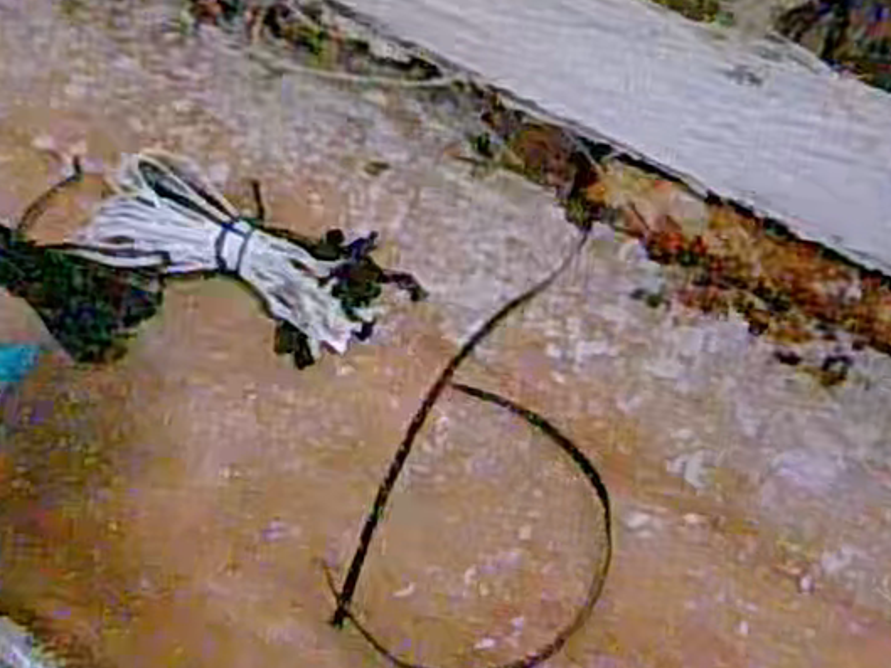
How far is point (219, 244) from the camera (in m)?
0.538
